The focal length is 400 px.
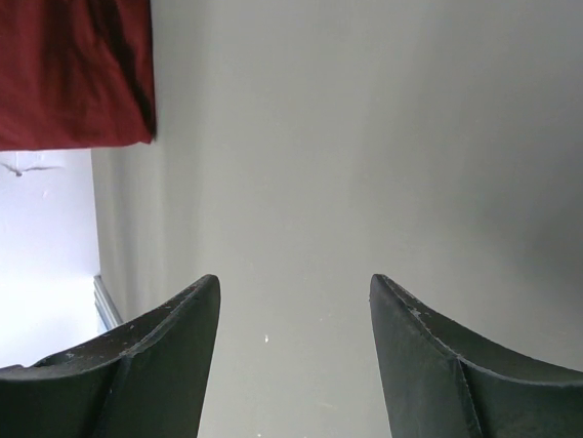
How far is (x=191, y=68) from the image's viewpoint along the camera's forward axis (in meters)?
0.35

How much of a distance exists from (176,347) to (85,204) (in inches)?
33.22

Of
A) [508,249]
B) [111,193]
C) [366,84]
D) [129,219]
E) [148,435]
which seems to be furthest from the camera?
[111,193]

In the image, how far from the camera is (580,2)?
0.12 meters

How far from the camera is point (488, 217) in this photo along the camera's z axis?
0.508 ft

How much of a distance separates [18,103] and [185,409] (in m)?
0.41

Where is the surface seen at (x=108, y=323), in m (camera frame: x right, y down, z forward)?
(-0.379, 0.216, 0.832)

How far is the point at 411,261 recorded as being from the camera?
0.19 meters

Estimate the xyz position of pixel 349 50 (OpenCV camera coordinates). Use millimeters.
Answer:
(29, -84, 201)

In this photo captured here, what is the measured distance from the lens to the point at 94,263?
90.6cm

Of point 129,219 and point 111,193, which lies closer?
point 129,219

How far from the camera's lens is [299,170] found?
0.25 metres

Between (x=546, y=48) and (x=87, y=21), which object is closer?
(x=546, y=48)

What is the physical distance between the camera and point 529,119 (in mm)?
138

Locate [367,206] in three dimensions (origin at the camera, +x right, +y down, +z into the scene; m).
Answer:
(0.039, -0.006, 0.207)

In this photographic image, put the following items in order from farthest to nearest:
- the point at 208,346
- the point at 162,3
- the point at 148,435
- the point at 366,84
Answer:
the point at 162,3, the point at 366,84, the point at 208,346, the point at 148,435

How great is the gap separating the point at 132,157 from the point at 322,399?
1.330ft

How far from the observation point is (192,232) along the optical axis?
0.41m

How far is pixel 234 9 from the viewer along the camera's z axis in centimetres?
28.1

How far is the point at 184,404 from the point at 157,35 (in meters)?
0.39

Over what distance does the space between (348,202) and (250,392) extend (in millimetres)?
224

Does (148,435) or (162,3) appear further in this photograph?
(162,3)

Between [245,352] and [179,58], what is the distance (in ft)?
0.88
